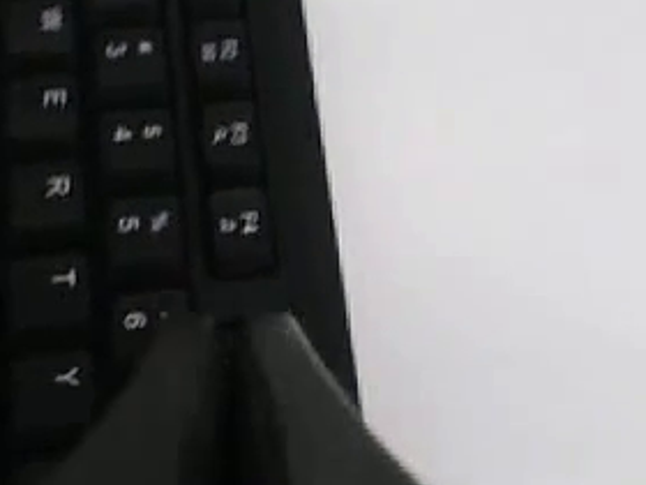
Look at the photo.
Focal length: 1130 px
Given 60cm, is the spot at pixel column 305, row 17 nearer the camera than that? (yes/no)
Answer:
Yes.
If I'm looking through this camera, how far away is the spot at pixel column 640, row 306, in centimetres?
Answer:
Somewhere near 25.6cm.
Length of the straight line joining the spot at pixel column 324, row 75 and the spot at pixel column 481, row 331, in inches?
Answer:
Close to 2.6in.
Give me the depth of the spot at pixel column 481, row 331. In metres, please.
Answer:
That's 0.248m.
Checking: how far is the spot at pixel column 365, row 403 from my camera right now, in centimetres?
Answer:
About 24.0cm from the camera.
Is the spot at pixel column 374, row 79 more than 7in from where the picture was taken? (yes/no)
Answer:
Yes.
